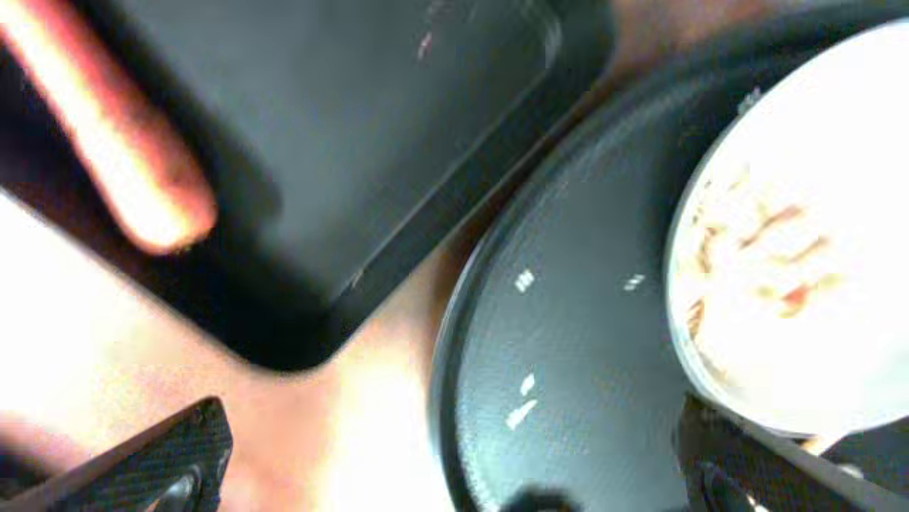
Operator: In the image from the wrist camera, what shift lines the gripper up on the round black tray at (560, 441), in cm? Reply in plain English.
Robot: Adjust 5.6 cm to the right and 12.2 cm down.
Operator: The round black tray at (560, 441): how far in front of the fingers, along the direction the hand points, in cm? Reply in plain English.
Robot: 10.5 cm.
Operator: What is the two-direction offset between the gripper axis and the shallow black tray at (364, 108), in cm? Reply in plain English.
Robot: In the end effector's frame, pointing the fingers straight at the shallow black tray at (364, 108) calls for a shift of 3.8 cm to the left and 4.3 cm up.
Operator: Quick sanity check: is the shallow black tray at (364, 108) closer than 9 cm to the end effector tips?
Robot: no
